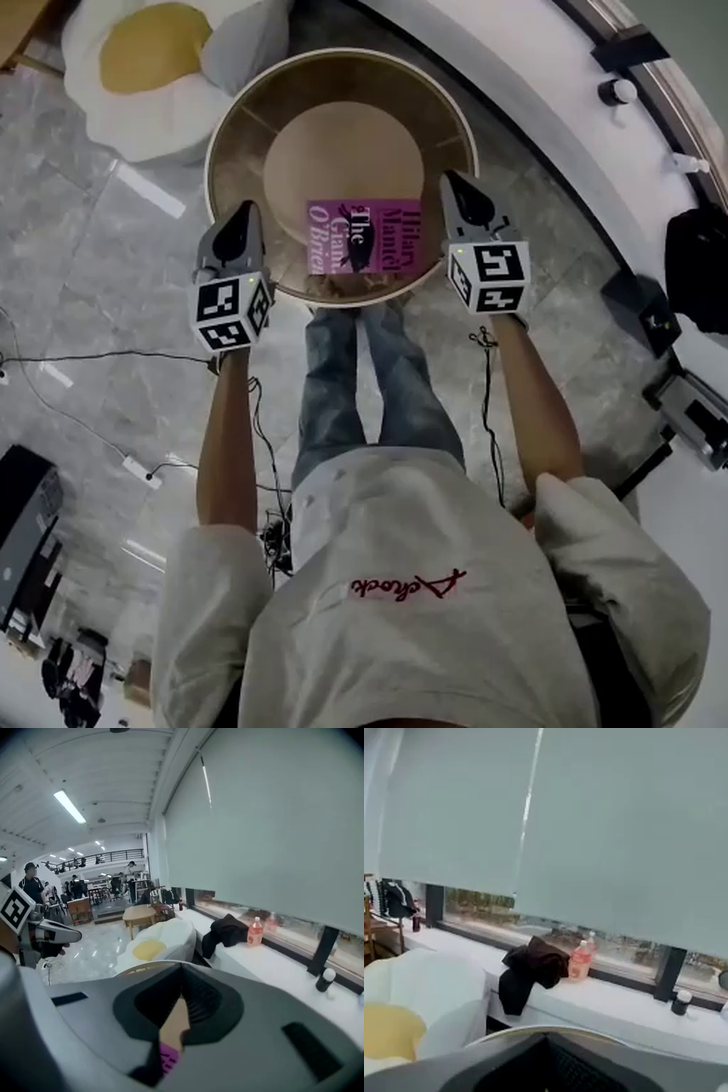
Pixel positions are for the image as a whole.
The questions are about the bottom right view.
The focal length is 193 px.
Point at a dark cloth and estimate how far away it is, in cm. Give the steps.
Pixel: (531, 967)
Opposite edges: (499, 996), (556, 948)
Size in pixels = √((556 − 499)² + (996 − 948)²) = 75 px
Real size ≈ 35.0 cm
Distance = focal length × real size ÷ size in pixels = 193 × 35.0 ÷ 75 = 90.1 cm
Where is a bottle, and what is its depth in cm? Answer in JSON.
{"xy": [583, 960], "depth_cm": 95.8}
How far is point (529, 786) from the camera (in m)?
0.86
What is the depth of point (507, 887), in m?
1.03
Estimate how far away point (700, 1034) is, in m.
0.63
